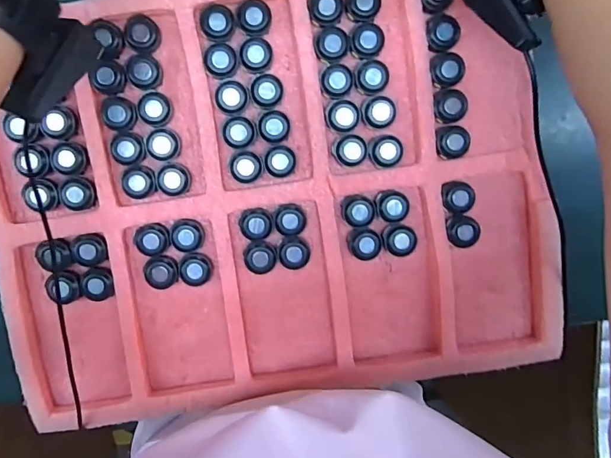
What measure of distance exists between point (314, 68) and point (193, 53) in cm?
10.3

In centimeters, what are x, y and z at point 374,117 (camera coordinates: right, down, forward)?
(5.9, -9.8, 35.2)

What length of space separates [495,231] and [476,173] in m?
0.06

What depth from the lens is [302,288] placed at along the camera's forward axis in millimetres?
387

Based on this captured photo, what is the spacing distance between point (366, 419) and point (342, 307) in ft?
0.35

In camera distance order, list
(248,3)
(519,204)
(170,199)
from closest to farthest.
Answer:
(248,3)
(170,199)
(519,204)

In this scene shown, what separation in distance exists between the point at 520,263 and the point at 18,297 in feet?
1.52

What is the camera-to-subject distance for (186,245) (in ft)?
1.17

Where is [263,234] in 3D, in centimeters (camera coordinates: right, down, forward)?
(-3.8, 0.5, 36.1)

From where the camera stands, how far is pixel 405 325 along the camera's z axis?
40.2cm

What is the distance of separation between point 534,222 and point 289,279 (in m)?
0.23

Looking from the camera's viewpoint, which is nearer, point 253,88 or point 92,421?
point 253,88

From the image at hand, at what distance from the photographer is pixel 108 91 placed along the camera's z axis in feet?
1.09

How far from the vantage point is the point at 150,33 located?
0.32m

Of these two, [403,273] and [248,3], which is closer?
[248,3]

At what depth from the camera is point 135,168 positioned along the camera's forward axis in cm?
34.1

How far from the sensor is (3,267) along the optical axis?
1.122 ft

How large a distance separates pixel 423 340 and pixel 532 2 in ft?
0.96

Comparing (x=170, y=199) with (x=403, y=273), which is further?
(x=403, y=273)

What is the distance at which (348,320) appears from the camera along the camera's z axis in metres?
0.39

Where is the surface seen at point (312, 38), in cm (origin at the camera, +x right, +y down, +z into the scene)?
(0.6, -16.1, 33.4)

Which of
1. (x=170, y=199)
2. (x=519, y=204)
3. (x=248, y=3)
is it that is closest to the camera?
(x=248, y=3)

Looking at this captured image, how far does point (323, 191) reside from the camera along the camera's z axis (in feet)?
1.19
